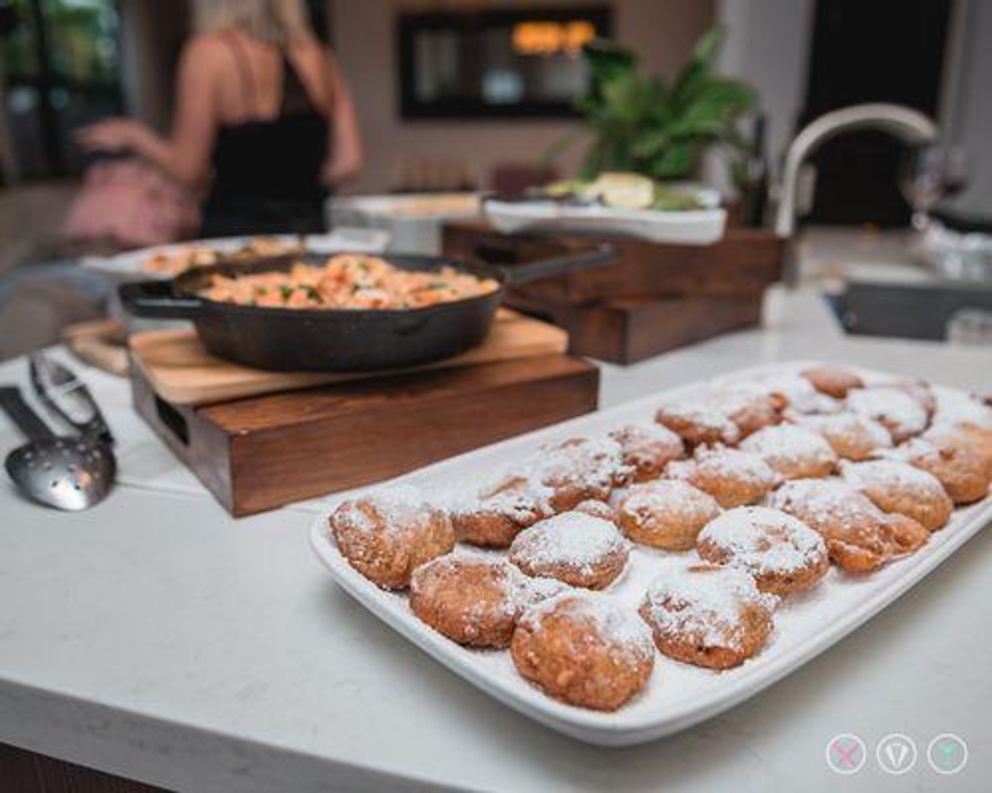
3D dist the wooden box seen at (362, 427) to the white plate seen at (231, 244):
62.4 cm
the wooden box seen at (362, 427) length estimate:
34.5 cm
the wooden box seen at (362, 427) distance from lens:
110.0 cm
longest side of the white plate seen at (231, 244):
35.7 cm
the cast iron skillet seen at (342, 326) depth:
109.9 cm
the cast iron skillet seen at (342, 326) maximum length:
40.5 cm
